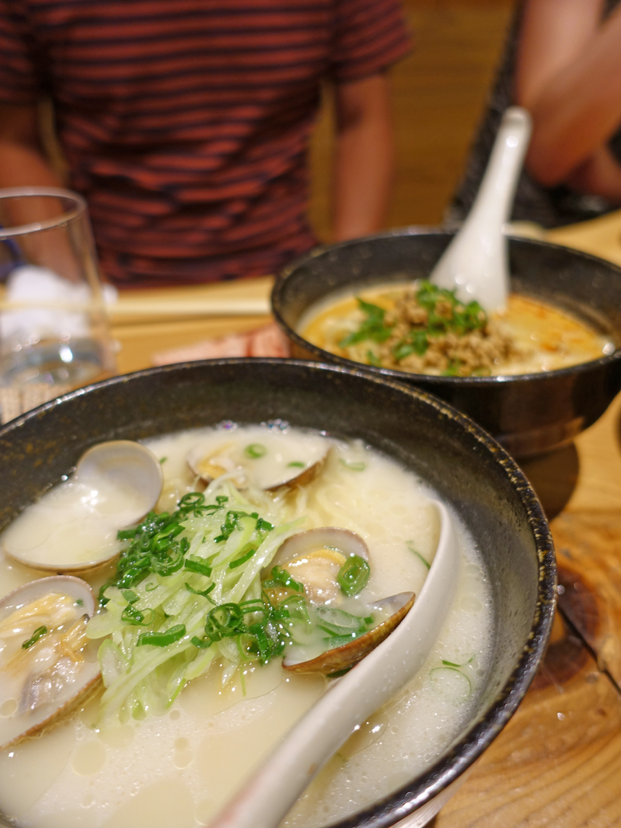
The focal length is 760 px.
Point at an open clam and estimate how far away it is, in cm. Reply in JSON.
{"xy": [331, 600], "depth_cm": 23.8}
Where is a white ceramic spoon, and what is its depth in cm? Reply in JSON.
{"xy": [487, 223], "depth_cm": 40.4}
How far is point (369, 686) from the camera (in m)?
0.194
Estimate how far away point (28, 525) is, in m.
0.266
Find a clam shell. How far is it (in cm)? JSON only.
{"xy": [257, 468], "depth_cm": 29.2}
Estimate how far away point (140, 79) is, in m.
0.516
